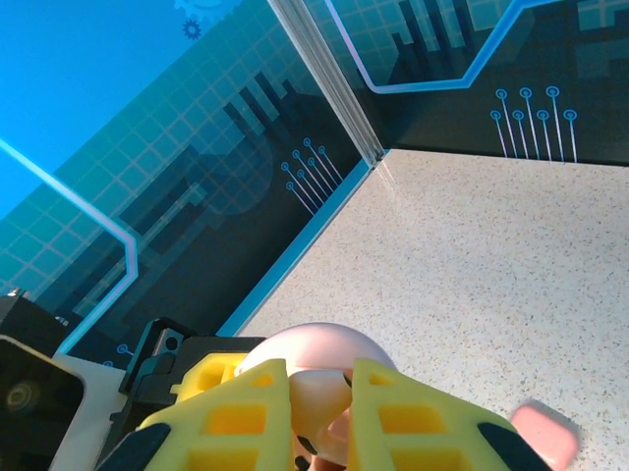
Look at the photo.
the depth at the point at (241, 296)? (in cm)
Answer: Looks like 81.3 cm.
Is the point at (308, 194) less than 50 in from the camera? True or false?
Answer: true
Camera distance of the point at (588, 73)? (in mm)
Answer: Looks like 480 mm.
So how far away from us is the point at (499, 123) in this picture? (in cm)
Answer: Close to 62.6 cm.
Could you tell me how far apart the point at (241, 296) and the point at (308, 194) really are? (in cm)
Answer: It's about 26.5 cm.
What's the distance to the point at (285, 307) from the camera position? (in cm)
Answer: The point at (285, 307) sits about 72.0 cm away.
